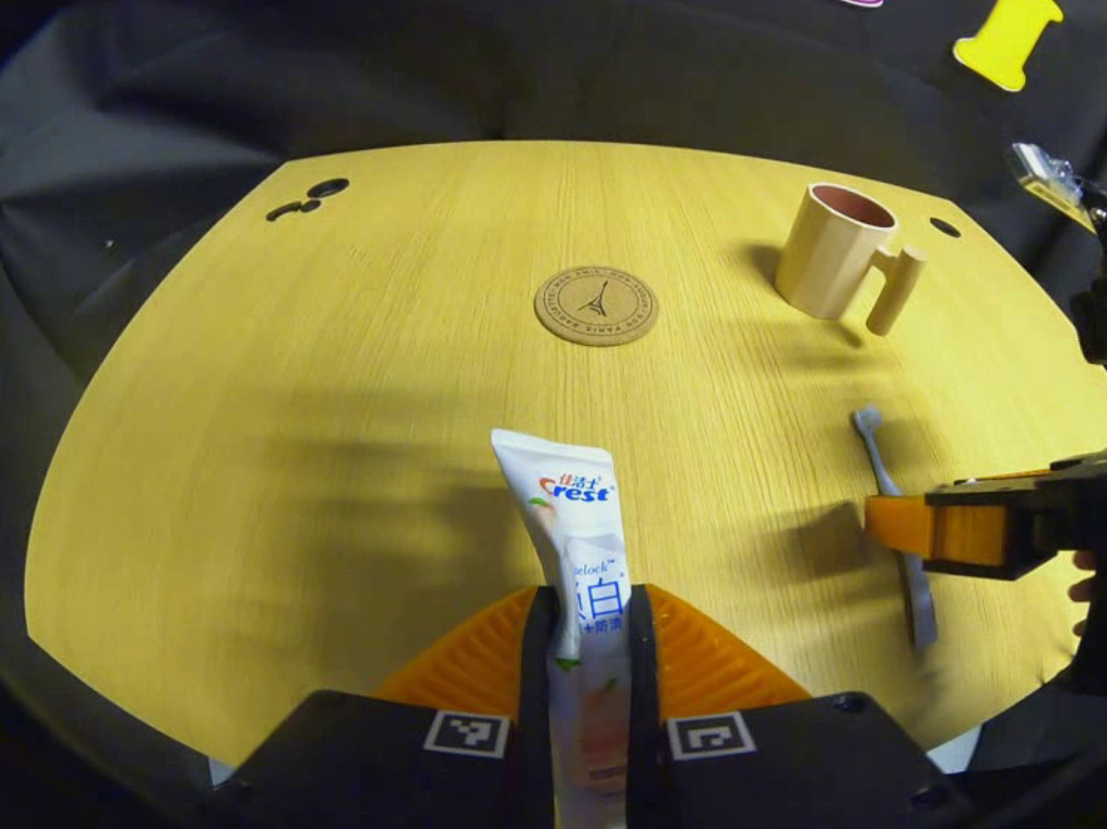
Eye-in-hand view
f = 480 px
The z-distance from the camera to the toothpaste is 12.1 centimetres.
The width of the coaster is 9.0 centimetres.
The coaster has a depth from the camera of 33.9 centimetres.
